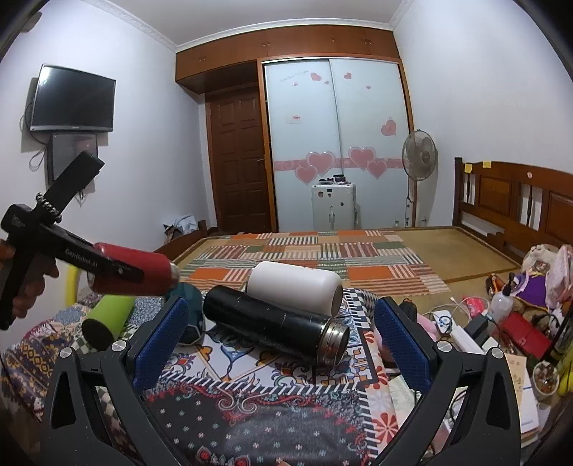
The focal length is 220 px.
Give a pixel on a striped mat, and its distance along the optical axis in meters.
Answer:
[322, 251], 1.125 meters

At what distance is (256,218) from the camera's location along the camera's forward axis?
9.744ft

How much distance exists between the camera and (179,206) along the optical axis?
2267mm

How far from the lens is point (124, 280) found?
0.171 metres

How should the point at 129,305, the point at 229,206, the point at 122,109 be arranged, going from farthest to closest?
the point at 229,206, the point at 122,109, the point at 129,305

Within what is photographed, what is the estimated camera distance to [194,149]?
259.5 cm

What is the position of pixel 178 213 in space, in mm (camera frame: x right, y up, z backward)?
(-1122, 266, -2260)

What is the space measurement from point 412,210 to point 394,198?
0.800 feet

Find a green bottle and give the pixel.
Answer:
[107, 319]

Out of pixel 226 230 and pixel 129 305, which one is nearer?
pixel 129 305

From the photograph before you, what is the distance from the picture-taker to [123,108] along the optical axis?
1.257 metres

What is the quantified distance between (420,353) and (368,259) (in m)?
0.975

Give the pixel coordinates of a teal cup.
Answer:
(188, 299)

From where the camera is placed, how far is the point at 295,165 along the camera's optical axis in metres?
2.159

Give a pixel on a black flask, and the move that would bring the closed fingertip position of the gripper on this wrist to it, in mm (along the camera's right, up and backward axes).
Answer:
[272,323], offset (-10, -65, -120)

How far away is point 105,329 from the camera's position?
0.239 meters

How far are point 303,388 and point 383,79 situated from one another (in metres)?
2.600

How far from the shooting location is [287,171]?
2.189m

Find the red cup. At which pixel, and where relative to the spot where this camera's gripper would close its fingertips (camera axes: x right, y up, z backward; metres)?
(147, 271), offset (-0.146, 0.000, -0.080)

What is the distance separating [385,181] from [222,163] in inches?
81.46

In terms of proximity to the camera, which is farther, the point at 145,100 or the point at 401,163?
the point at 401,163

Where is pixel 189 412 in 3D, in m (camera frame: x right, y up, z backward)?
(-0.098, -0.188, -0.168)

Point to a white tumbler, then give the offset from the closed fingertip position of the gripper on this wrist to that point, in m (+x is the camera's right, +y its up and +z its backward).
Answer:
[294, 283], offset (0.018, -0.027, -0.174)
